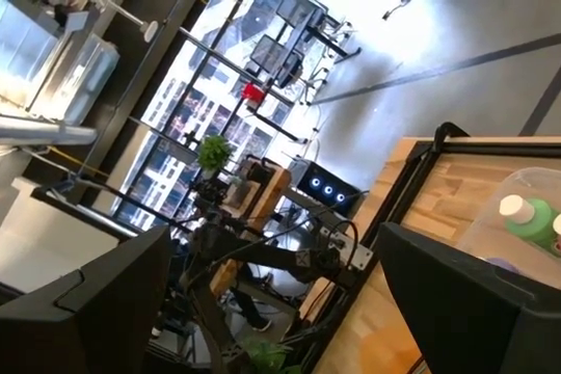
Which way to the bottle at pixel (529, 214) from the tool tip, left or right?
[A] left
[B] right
[B]
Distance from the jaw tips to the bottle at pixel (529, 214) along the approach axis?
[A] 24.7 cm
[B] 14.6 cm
[A]
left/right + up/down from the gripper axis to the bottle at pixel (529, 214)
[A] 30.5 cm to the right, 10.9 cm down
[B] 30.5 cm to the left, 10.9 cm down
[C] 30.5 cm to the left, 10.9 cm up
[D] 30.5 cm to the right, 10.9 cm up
[A]
